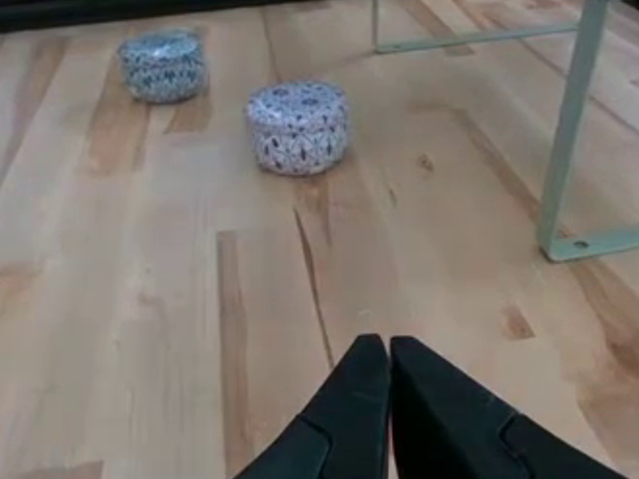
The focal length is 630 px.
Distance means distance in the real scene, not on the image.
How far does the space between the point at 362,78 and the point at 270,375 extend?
30.9 centimetres

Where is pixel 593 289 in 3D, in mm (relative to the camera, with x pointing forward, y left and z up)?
(285, -125, -23)

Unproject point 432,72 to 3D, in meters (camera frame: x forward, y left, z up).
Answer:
(0.504, -0.090, 0.132)

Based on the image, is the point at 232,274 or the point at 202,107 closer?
the point at 232,274

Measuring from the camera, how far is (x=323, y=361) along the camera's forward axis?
0.261m

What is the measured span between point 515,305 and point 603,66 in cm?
30.2

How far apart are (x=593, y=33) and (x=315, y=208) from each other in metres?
0.170

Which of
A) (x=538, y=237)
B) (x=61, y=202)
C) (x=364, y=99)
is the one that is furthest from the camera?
(x=364, y=99)

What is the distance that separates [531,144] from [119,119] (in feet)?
0.948

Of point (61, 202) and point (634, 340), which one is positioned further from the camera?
point (61, 202)

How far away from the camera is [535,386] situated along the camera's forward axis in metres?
0.242

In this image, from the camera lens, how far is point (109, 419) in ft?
0.799

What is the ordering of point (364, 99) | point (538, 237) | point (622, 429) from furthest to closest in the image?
point (364, 99)
point (538, 237)
point (622, 429)

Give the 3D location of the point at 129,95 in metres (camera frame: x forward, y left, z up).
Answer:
(0.504, 0.148, 0.112)

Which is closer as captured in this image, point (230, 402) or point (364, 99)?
point (230, 402)

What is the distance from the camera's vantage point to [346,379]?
86 mm

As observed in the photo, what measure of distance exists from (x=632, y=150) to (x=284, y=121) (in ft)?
0.705

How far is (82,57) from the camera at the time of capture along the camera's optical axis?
22.99 inches

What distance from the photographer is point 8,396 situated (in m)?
0.258

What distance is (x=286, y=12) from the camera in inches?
25.89

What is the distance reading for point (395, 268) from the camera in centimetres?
30.8

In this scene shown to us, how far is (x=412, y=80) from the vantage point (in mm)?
491

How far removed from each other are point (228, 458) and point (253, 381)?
0.037 meters
